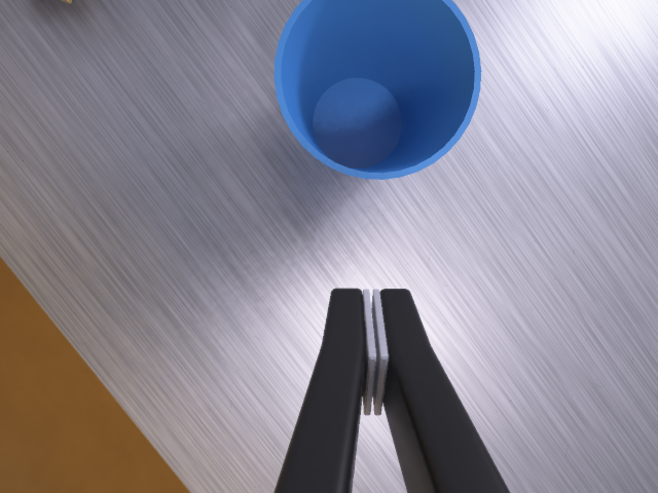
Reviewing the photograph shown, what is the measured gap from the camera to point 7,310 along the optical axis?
0.633 meters

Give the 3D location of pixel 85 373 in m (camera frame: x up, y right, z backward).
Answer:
(-0.210, -0.401, -0.692)

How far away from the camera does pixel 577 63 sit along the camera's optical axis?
0.280 meters

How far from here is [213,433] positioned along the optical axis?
0.931 feet

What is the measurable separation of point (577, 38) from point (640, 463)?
11.73 inches

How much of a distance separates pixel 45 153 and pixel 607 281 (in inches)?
15.12

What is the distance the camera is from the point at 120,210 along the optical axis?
274mm

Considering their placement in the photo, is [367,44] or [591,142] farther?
[591,142]

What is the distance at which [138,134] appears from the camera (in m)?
0.272

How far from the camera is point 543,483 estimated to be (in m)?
0.294

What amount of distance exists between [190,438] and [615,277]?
31.0cm

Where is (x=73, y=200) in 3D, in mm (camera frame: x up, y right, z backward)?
(30, -166, -273)

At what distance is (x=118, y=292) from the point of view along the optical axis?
277mm

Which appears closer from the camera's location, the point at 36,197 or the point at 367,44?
the point at 367,44

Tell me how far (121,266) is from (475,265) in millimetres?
236

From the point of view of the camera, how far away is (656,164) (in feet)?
0.938
